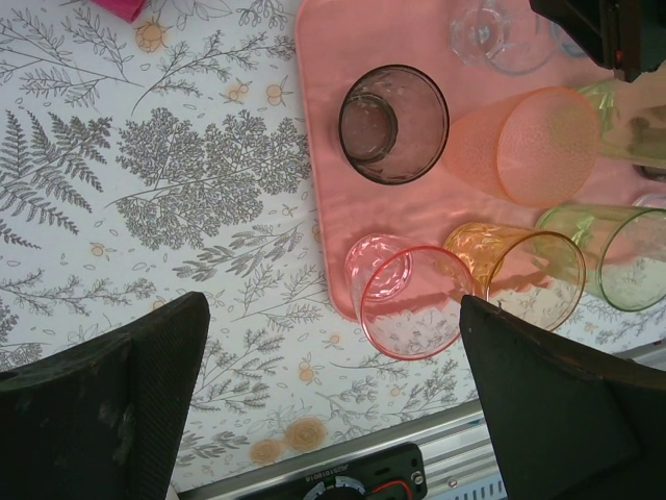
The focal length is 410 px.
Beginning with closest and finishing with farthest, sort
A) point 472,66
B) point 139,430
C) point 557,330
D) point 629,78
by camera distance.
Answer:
point 139,430
point 629,78
point 472,66
point 557,330

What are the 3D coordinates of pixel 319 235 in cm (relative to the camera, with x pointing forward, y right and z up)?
(34.8, -0.8, 1.3)

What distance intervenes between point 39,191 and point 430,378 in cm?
37.7

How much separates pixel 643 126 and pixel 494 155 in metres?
0.12

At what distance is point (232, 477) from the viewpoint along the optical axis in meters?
0.39

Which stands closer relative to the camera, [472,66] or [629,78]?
[629,78]

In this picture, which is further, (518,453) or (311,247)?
(311,247)

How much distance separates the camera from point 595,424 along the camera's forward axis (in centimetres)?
7.1

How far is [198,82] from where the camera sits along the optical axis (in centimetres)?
29.9

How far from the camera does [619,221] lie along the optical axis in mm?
300

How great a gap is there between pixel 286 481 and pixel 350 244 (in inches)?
9.81

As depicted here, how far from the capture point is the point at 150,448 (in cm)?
10.3

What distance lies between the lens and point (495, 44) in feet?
1.10

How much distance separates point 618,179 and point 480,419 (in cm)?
28.3

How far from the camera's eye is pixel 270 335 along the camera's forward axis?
362 mm

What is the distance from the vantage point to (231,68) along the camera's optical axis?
30.1 centimetres

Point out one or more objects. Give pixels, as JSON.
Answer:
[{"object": "pink glass", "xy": [406, 302]}, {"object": "dark glass", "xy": [393, 125]}]

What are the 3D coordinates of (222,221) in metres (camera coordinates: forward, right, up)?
(0.328, -0.086, 0.024)
